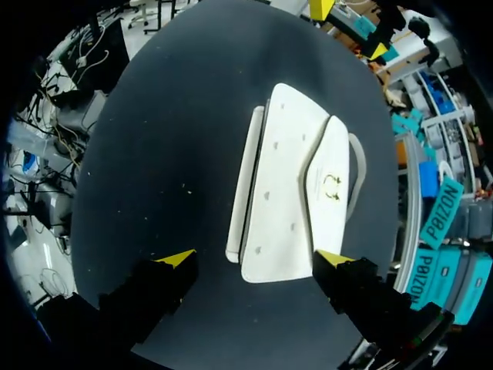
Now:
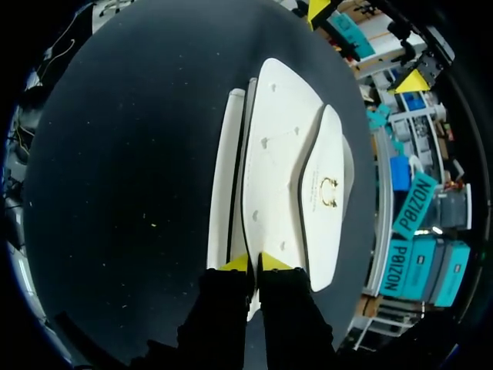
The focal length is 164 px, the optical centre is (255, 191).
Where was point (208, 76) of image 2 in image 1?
[234, 93]
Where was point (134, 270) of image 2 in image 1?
[170, 228]
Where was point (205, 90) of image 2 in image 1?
[232, 104]
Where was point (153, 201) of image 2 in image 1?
[192, 180]
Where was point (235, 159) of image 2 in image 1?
[254, 155]
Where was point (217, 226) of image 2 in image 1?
[238, 202]
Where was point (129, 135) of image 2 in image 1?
[177, 134]
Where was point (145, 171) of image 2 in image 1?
[188, 159]
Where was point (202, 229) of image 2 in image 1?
[226, 203]
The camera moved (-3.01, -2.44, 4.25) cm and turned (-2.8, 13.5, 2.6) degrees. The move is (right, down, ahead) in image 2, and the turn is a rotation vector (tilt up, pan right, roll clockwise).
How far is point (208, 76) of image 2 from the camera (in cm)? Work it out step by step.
In image 1: (234, 93)
Lens distortion: too large to triangulate
Estimated depth ≈ 13.3 cm
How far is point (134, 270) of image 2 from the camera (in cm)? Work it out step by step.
In image 1: (170, 228)
Lens distortion: too large to triangulate
Estimated depth ≈ 9.2 cm
